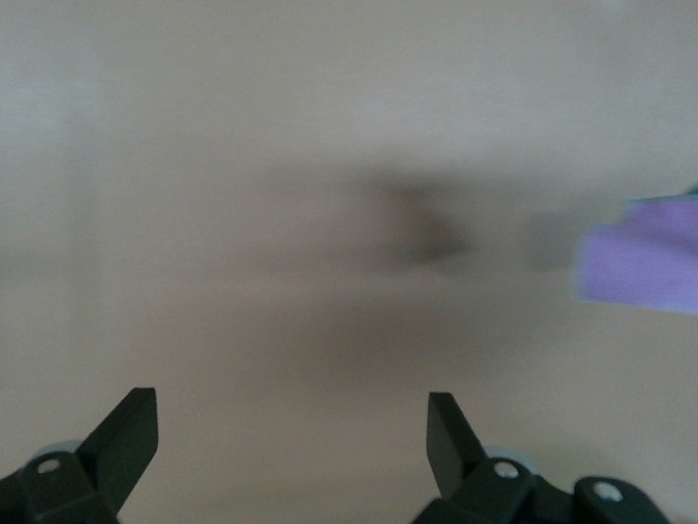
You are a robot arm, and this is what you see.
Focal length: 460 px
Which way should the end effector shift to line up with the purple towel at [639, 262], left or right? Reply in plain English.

For alignment with the purple towel at [639, 262], the direction of travel is right.

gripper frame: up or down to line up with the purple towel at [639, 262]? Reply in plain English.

For pointing at the purple towel at [639, 262], the required vertical shift in the gripper's own frame is up.

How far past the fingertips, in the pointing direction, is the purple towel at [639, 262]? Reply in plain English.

Along where the gripper points, the separation between its tips and the purple towel at [639, 262] is 7.0 in.

